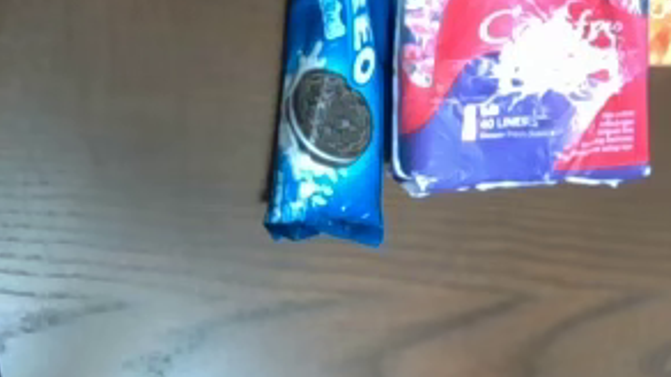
The estimated depth of the spot at column 630, row 191 from the camera is 17.4 inches.
The estimated depth of the spot at column 361, row 240 from the camera is 14.5 inches.
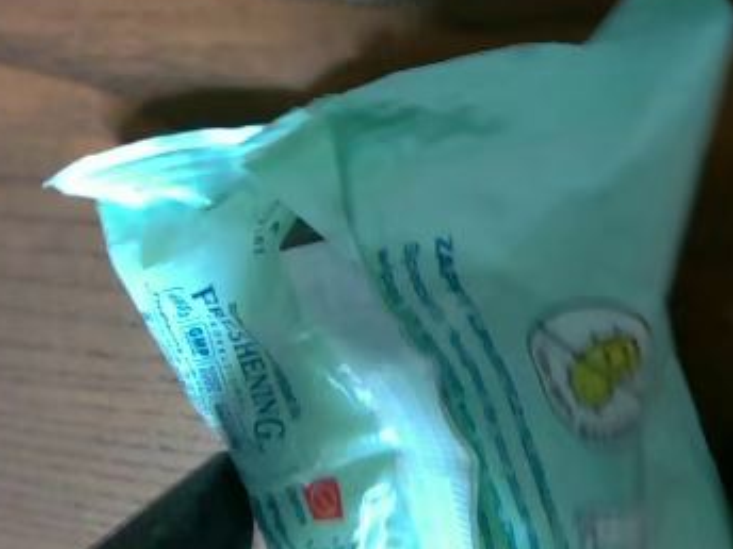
The estimated depth of the spot at column 237, row 426 from the camera is 3.3 inches.
The estimated depth of the spot at column 476, row 241 from the camera is 2.7 inches.
